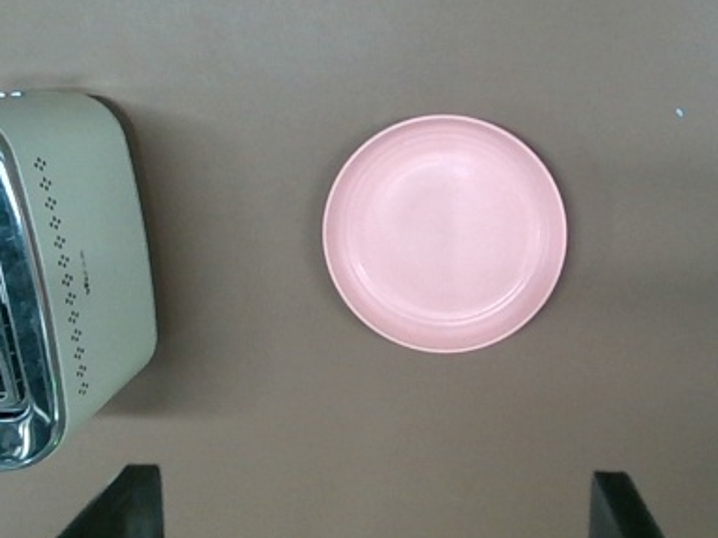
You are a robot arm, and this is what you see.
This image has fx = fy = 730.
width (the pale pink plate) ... 20.1 cm
